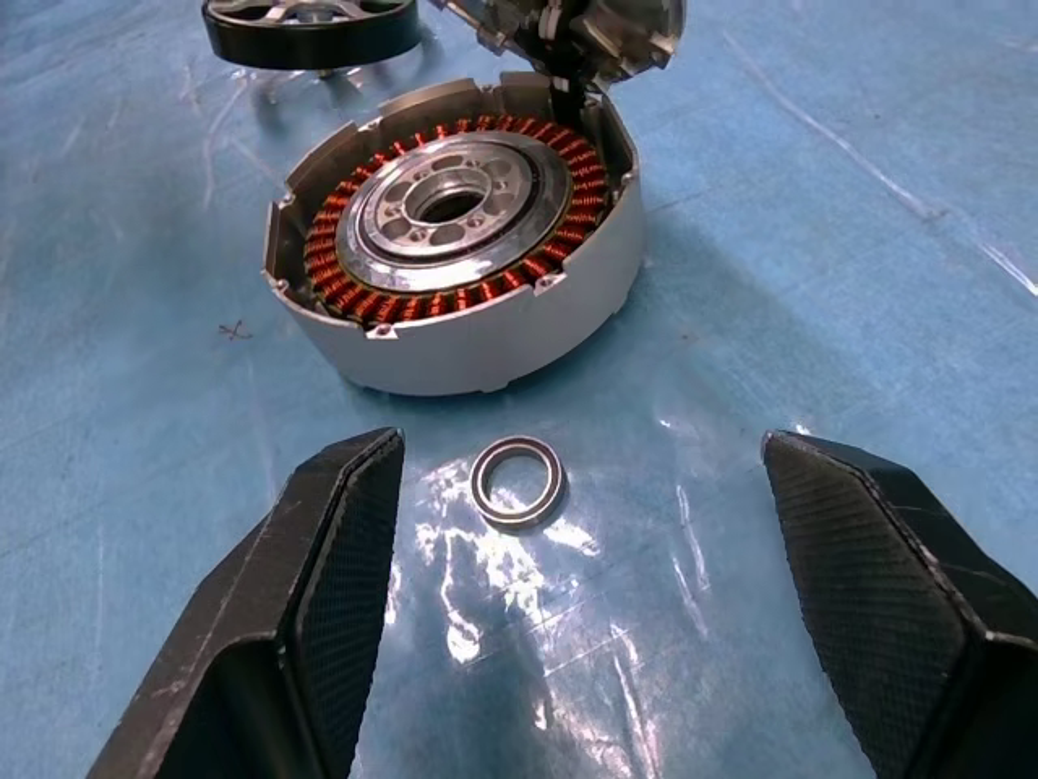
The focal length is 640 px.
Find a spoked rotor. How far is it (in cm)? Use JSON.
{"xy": [307, 28], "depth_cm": 21.9}
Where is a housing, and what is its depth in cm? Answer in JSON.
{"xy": [454, 244], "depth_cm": 14.4}
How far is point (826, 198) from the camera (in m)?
0.165
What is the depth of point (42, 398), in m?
0.185
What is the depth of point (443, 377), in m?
0.138
